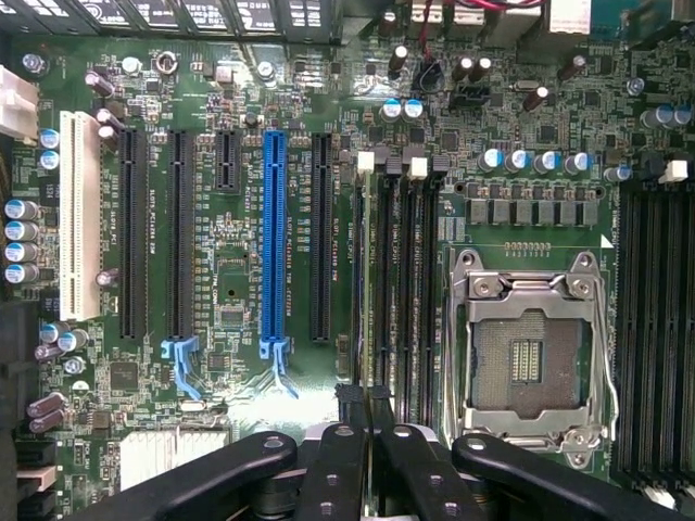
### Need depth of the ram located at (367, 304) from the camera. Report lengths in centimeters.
The camera is 19.1 cm from the ram located at (367, 304).

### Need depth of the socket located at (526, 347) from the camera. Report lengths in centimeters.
The camera is 19.7 cm from the socket located at (526, 347).

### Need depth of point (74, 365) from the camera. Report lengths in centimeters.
The camera is 18.8 cm from point (74, 365).

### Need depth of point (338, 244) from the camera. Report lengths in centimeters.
The camera is 19.4 cm from point (338, 244).

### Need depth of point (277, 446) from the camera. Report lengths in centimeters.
The camera is 9.7 cm from point (277, 446).

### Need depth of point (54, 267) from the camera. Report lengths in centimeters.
The camera is 18.7 cm from point (54, 267).

